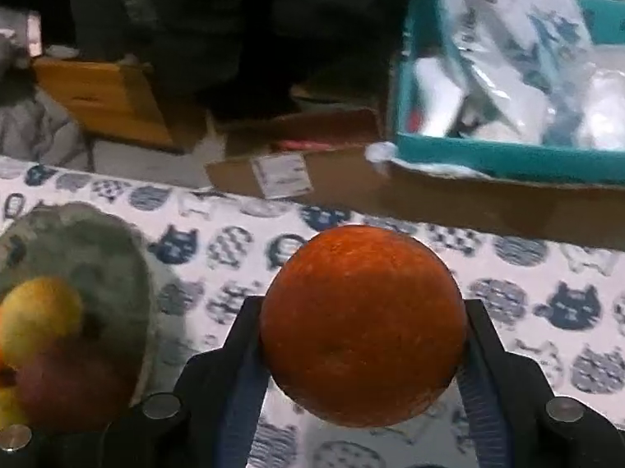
the orange at <363, 320> span across - 43 mm.
the orange at <363, 320> range from camera - 95 mm.
